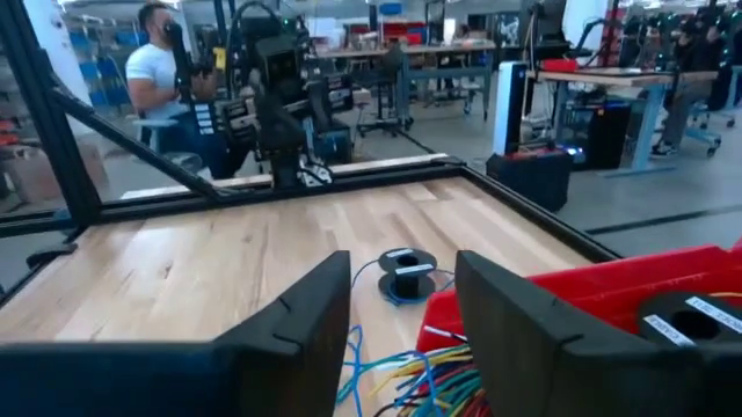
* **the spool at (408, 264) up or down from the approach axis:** down
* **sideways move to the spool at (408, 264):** 3 cm to the right
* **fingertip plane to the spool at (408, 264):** 29 cm
